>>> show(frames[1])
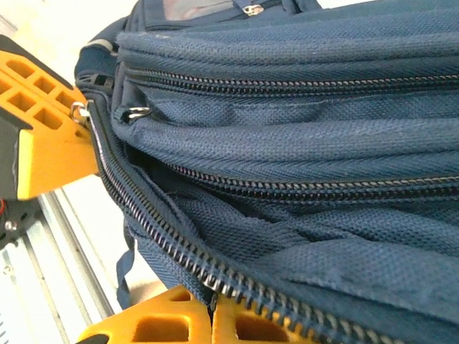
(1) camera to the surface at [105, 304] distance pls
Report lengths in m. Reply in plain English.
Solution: That's 0.309 m.
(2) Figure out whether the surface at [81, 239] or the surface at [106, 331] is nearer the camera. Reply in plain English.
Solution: The surface at [106, 331], it seems.
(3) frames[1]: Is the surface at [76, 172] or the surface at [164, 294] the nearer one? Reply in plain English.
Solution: the surface at [164, 294]
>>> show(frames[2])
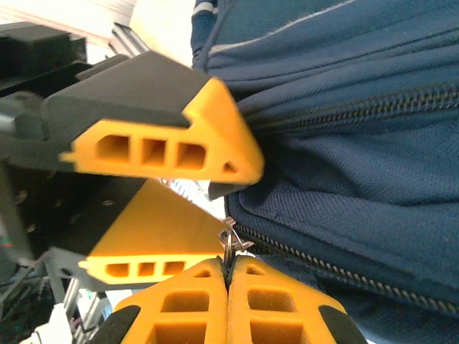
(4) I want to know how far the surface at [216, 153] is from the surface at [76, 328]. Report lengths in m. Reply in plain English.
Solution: They're about 0.974 m apart.
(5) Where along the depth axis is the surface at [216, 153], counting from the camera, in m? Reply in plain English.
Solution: Approximately 0.087 m.
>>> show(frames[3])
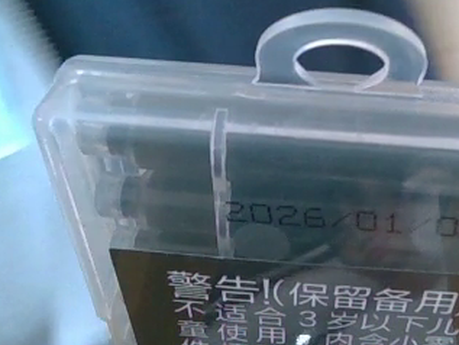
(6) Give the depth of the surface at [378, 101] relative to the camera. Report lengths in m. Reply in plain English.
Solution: I'd say 0.061 m.
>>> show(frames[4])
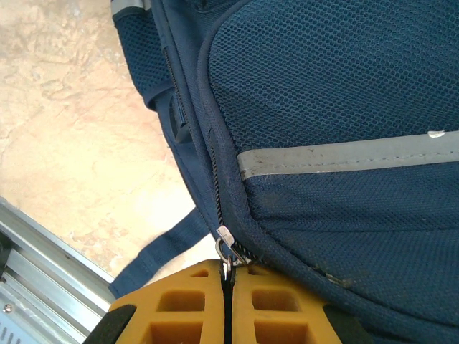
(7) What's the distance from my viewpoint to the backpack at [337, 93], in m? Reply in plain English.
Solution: Approximately 0.110 m.
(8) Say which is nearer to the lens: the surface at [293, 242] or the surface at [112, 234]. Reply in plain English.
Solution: The surface at [293, 242] is closer to the camera.
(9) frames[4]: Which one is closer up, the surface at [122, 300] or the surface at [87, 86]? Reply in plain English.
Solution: That would be the surface at [122, 300].
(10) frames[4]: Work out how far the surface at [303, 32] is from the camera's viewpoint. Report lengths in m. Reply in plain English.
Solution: I'd say 0.114 m.
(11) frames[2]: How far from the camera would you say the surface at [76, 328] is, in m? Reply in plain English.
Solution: It's 0.814 m away.
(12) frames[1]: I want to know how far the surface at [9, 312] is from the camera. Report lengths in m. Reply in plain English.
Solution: Looks like 0.345 m.
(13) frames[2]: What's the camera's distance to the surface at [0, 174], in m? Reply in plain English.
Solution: 0.083 m, roughly.
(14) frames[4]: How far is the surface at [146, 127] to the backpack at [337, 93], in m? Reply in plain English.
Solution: Roughly 0.180 m.
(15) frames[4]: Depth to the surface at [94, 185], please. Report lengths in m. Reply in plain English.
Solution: Maybe 0.267 m.
